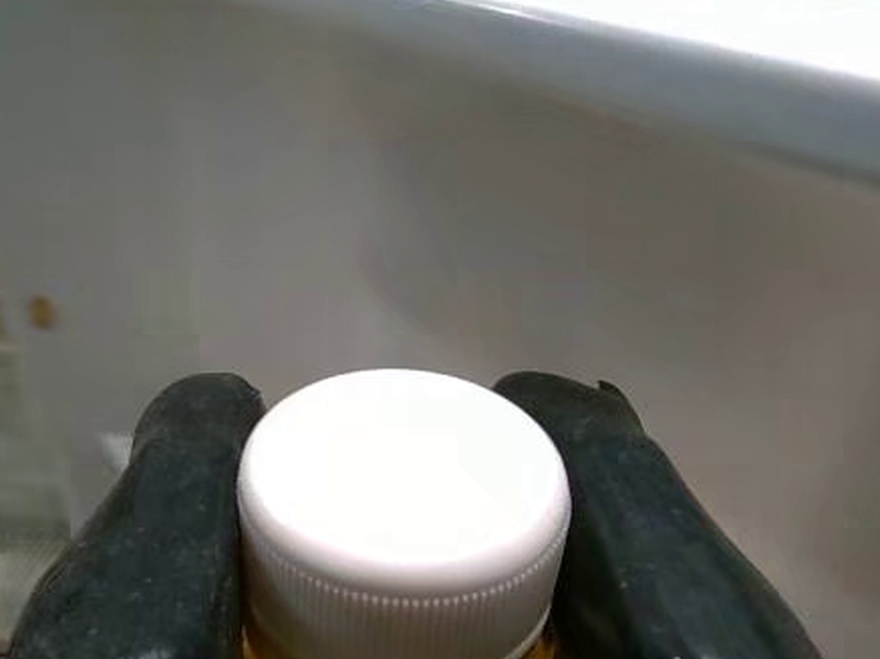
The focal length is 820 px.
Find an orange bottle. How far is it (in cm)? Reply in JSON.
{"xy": [405, 498], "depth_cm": 6.6}
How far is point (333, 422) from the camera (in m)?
0.075
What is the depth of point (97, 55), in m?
0.265
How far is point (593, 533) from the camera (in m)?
0.066
